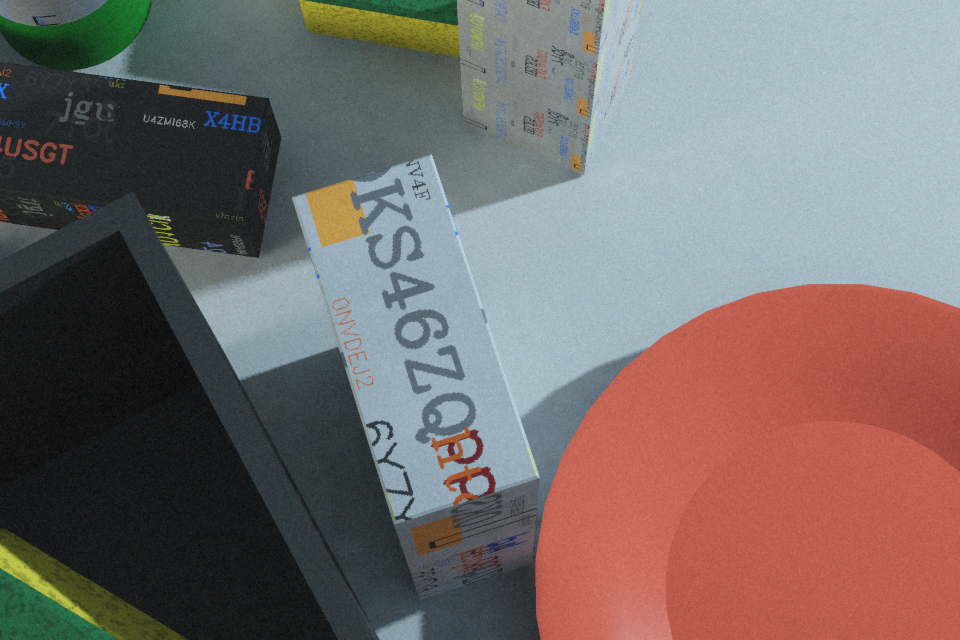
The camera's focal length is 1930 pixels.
[INFO] line length pixel (893, 590) to the box seen at (424, 374): 225 millimetres
[INFO] range to the box seen at (424, 374): 515 millimetres
[INFO] pixel (258, 215) depth value: 681 millimetres
[INFO] lens-to-pixel (893, 590) distance: 658 millimetres
[INFO] pixel (4, 181) z-depth: 662 millimetres
[INFO] pixel (463, 569) camera depth: 624 millimetres
